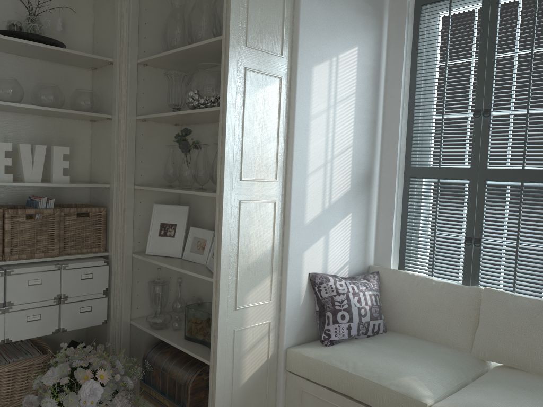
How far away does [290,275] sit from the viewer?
7.87 feet

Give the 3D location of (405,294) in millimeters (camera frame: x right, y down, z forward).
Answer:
(754, 510, 2638)

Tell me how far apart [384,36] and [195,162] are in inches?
53.9

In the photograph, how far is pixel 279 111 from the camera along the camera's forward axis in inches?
90.8

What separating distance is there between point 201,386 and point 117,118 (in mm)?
1560

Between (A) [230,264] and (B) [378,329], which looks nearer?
(A) [230,264]

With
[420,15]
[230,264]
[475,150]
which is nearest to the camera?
[230,264]

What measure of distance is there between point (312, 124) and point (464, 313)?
1243 millimetres

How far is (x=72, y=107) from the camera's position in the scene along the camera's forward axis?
2.72m

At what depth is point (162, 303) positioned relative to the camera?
2.84 m

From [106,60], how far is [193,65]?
49cm

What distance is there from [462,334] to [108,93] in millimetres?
2410

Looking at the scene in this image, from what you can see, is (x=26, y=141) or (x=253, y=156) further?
(x=26, y=141)

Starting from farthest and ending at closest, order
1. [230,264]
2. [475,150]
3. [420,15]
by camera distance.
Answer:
[420,15] → [475,150] → [230,264]

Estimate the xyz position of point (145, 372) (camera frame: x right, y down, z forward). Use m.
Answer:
(-0.72, 0.96, 2.67)

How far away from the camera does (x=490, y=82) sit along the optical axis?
2.41 m

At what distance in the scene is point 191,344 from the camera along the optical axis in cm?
250

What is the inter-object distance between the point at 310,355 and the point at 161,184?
1386mm

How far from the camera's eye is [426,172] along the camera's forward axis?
2.66 meters

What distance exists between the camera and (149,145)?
286 cm

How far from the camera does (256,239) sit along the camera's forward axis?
7.44 ft

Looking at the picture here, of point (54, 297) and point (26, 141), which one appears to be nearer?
point (54, 297)

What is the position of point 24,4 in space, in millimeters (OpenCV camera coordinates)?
(-1348, -1088, 2568)
